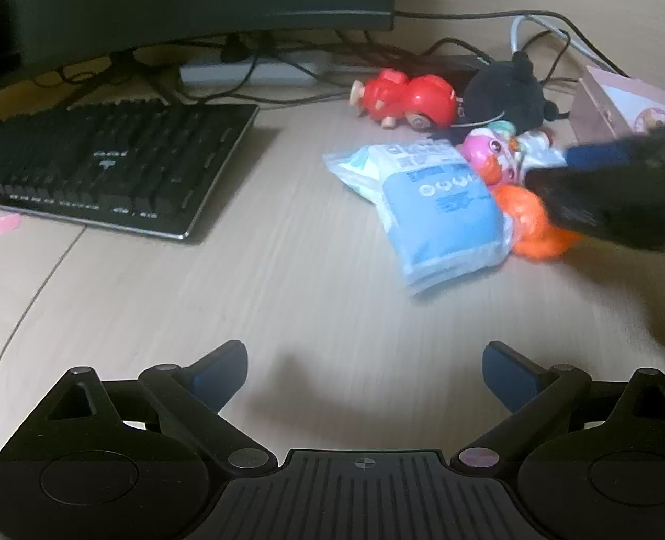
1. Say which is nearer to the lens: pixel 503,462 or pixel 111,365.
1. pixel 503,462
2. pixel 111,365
1. pixel 503,462
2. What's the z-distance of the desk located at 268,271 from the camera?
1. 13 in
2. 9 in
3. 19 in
2. 9 in
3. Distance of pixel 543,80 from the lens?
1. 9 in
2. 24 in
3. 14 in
3. 14 in
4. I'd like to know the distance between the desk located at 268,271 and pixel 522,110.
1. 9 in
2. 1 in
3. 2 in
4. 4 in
1. 9 in
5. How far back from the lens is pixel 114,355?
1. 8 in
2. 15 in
1. 8 in
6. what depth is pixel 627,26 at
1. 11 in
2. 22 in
1. 11 in
